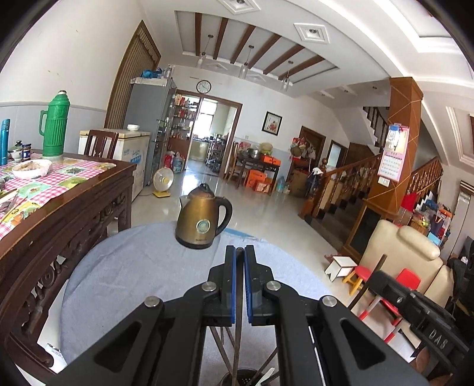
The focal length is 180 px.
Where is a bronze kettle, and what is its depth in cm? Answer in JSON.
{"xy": [198, 219], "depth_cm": 63.2}
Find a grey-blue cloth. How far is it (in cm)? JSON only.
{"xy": [140, 262], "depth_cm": 50.0}
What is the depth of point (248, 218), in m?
2.698
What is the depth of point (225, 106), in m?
4.298
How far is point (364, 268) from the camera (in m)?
1.511
